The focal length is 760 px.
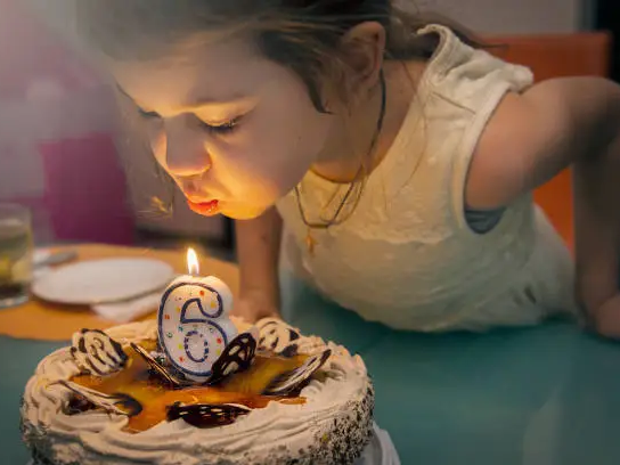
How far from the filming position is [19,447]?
645 mm

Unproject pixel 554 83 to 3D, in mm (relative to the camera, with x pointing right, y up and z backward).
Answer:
(260, 158, -816)

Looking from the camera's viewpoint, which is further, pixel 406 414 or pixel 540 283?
pixel 540 283

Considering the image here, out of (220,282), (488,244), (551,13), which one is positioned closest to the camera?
(220,282)

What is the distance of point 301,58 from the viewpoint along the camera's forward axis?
25.0 inches

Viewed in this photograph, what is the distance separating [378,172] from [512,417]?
0.30 metres

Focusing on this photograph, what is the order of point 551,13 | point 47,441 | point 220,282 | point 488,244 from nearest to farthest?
1. point 47,441
2. point 220,282
3. point 551,13
4. point 488,244

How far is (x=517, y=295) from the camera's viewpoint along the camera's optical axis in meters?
0.91

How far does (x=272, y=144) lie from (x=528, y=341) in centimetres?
40

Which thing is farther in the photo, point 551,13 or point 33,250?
point 33,250

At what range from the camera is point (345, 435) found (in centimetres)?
54

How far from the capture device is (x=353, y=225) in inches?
34.7

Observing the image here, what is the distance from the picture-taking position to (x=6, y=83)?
0.73 metres

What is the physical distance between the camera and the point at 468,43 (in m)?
0.81

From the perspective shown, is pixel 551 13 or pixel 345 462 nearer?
pixel 345 462

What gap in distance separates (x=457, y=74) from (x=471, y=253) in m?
0.20

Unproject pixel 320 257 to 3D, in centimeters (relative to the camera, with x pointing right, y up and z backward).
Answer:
(1, -3, -94)

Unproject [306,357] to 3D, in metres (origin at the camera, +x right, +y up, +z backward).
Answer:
(0.00, -0.10, -0.64)

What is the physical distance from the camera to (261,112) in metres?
0.62

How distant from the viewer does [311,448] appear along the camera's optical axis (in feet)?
1.68

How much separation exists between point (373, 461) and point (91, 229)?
0.46 metres

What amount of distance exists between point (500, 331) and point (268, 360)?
0.37 metres

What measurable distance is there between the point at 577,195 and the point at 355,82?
32cm
